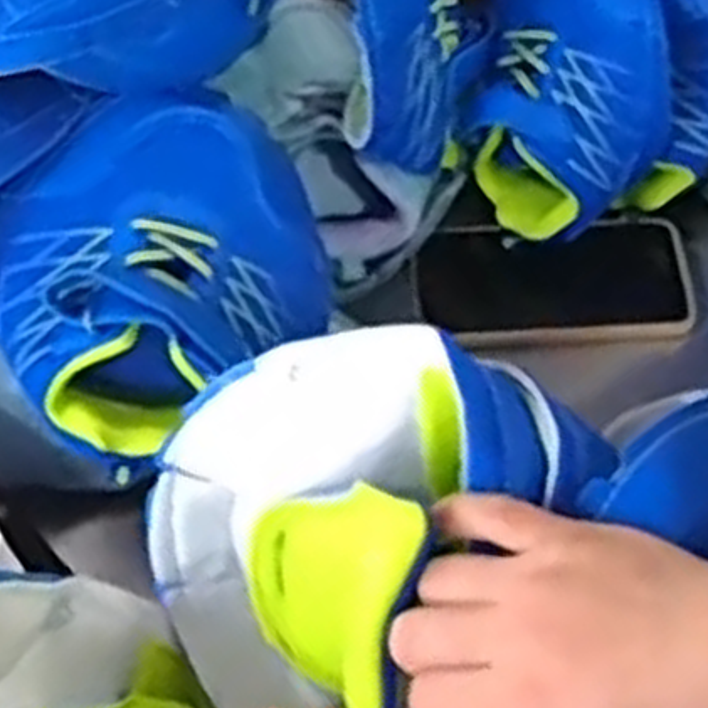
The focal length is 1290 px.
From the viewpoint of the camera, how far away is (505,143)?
2.408ft

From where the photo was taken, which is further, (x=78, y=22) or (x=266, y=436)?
(x=78, y=22)

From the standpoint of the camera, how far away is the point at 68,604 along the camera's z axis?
51.5 centimetres

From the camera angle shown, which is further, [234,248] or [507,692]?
[234,248]

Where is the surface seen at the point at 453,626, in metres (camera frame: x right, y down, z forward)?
(0.032, 0.088, 0.424)

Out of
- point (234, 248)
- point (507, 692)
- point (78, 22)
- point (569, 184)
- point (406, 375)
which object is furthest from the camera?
point (569, 184)

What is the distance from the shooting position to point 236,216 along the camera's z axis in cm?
63.2

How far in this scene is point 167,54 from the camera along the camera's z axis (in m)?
0.618

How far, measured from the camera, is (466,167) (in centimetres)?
76.7

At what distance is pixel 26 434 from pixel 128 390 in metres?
0.068

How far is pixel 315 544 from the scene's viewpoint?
1.583 feet

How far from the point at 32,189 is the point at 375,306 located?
201mm

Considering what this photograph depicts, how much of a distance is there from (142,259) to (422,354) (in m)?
0.197

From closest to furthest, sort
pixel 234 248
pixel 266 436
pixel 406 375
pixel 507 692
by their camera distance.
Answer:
1. pixel 507 692
2. pixel 406 375
3. pixel 266 436
4. pixel 234 248

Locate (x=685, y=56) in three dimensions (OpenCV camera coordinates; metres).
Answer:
(0.184, -0.165, 0.695)

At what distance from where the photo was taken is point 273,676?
518mm

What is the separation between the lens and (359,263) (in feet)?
2.298

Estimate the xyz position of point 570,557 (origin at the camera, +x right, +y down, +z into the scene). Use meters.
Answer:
(0.070, 0.065, 0.416)

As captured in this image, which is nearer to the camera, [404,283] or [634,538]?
[634,538]

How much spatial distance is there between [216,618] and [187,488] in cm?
5.4

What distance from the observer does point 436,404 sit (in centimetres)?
47.1

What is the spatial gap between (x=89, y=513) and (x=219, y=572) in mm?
155

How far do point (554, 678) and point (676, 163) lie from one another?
39.9 centimetres
